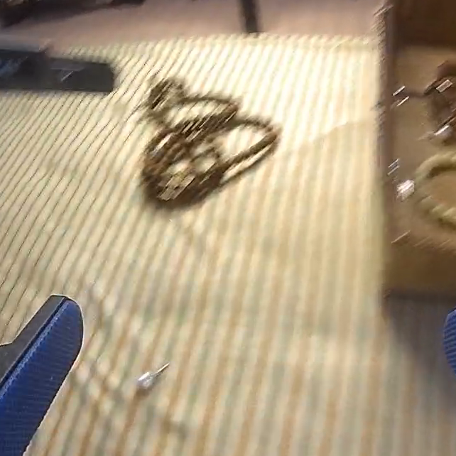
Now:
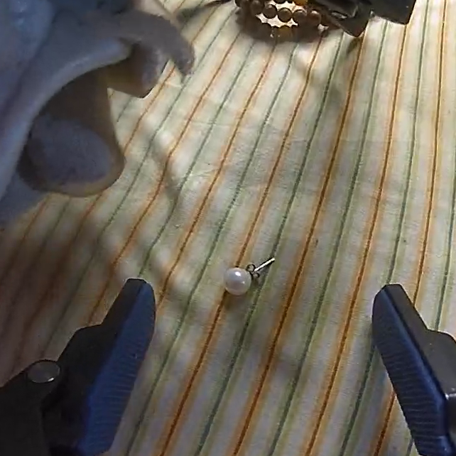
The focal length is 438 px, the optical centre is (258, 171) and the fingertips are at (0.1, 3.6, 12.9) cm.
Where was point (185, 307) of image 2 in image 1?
[116, 397]
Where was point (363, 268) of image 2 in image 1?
[223, 367]
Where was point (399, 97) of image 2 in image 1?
[255, 239]
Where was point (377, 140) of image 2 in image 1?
[236, 277]
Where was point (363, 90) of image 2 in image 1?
[229, 238]
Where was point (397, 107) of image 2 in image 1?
[253, 248]
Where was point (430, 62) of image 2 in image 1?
[283, 205]
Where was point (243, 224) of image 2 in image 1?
[149, 344]
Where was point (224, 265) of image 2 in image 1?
[138, 370]
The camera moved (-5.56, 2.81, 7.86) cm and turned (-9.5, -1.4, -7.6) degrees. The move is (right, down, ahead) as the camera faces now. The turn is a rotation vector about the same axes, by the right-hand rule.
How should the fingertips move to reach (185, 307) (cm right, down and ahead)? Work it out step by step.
In image 1: (116, 397)
Lens distortion: too large to triangulate
Depth by eye ≈ 12.7 cm
Right of the camera ≈ -2.2 cm
Down from the camera ≈ 4.1 cm
From the fingertips = (right, down, depth) − fingertips = (-2.2, 4.1, 12.7) − (0.1, 3.6, 12.9) = (-2.3, 0.5, -0.2) cm
Between the fingers? maybe
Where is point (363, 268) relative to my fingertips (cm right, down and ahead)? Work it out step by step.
In image 1: (223, 367)
Lens distortion: too large to triangulate
Depth by eye ≈ 13.3 cm
Right of the camera ≈ 3.3 cm
Down from the camera ≈ 3.1 cm
From the fingertips = (right, down, depth) − fingertips = (3.3, 3.1, 13.3) − (0.1, 3.6, 12.9) = (3.2, -0.5, 0.4) cm
Between the fingers? maybe
